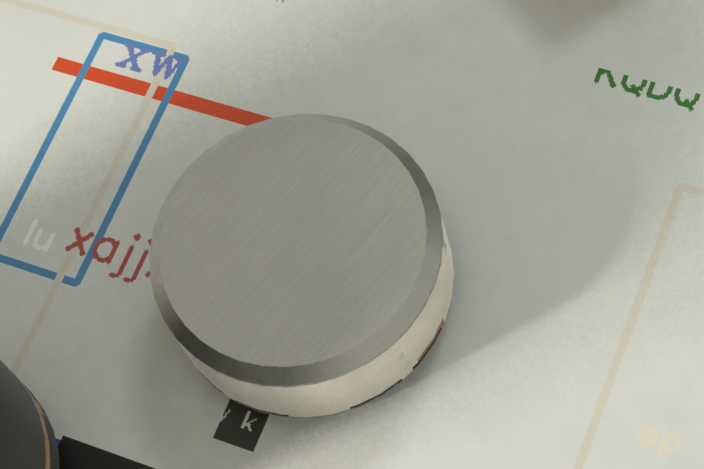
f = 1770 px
**Question:** What is the depth value of the point at (403, 368)?
(A) 0.972 m (B) 0.503 m
**Answer:** B

**Question:** the depth at the can at (303, 265)?
(A) 0.496 m (B) 0.740 m (C) 1.104 m
**Answer:** A

**Question:** Tell me if the point at (62, 360) is nearer to the camera than 1 m.
(A) Yes (B) No
**Answer:** A

**Question:** From the point at (403, 368), how far is the can at (303, 265)?
(A) 0.042 m (B) 0.026 m
**Answer:** A

**Question:** I want to know how far the point at (600, 61) is from the camera.
(A) 0.547 m (B) 0.861 m (C) 0.348 m
**Answer:** A

**Question:** Which is nearer to us in this shot, the point at (123, 49) or the point at (563, 462)?
(A) the point at (123, 49) (B) the point at (563, 462)
**Answer:** B

**Question:** Need depth of the point at (481, 433) from the camera.
(A) 2.376 m (B) 1.093 m (C) 5.163 m (D) 0.503 m
**Answer:** D

**Question:** Depth estimate for the point at (55, 169), please.
(A) 0.144 m (B) 0.357 m (C) 0.226 m (D) 0.564 m
**Answer:** D

